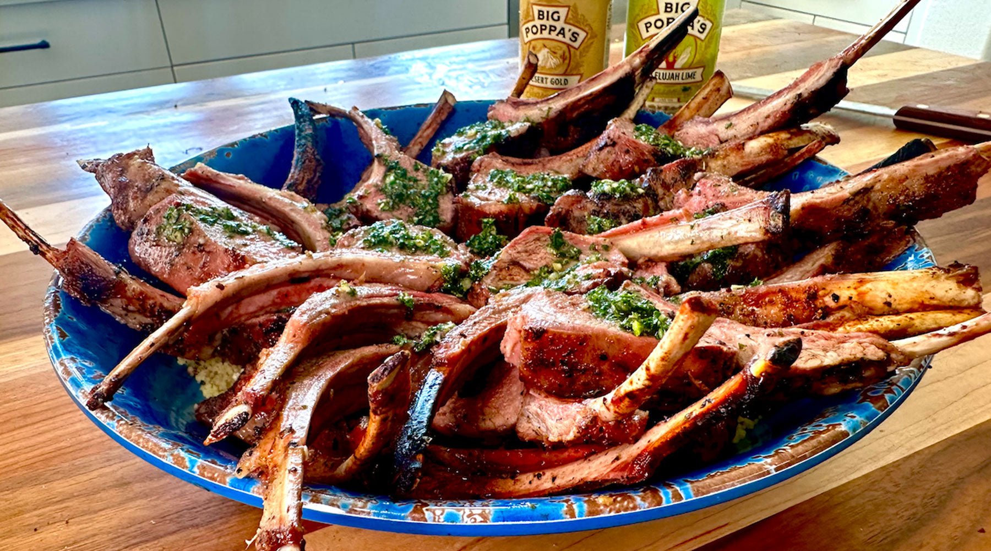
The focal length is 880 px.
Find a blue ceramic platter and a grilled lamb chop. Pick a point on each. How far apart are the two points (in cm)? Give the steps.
Blue ceramic platter: at (199, 465), depth ~ 32.3 cm
Grilled lamb chop: at (277, 279), depth ~ 40.4 cm
Gap across the image ~ 6.9 cm
Depth gap = 40.4 - 32.3 = 8.1 cm
Distance = sqrt(gap across the image**2 + depth gap**2) = sqrt(6.9**2 + 8.1**2) = 10.6 cm
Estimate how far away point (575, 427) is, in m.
0.340
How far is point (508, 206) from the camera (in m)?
0.494
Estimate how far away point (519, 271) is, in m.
0.426
